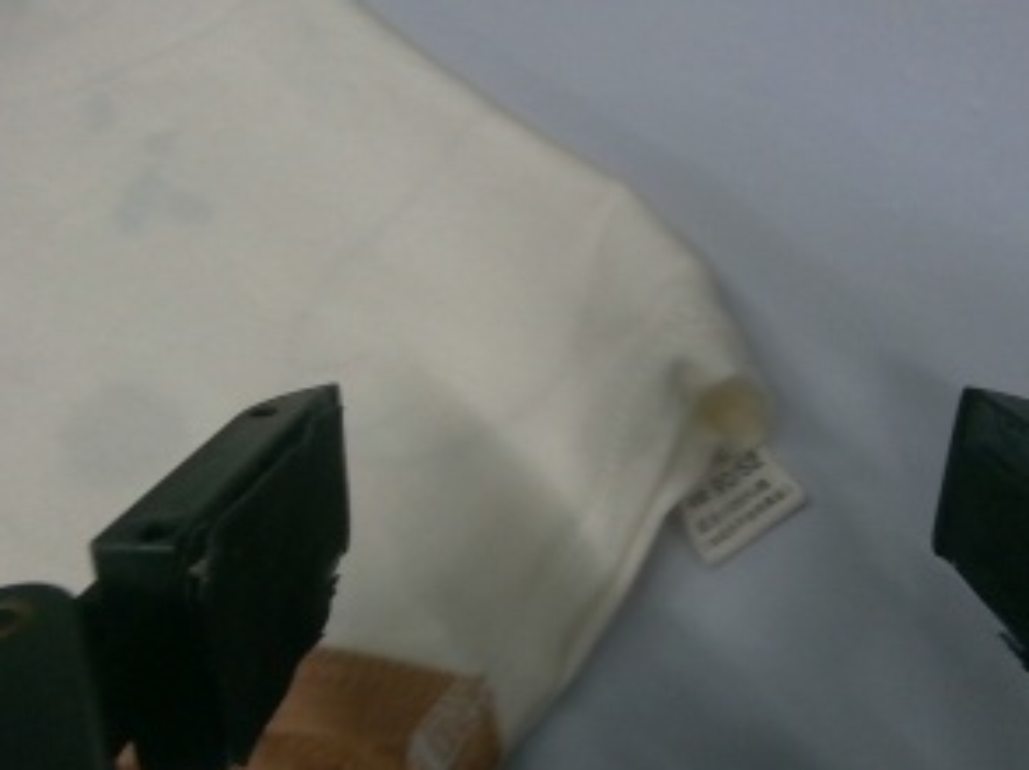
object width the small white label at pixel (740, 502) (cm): 1.3
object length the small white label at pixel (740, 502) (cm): 1.8
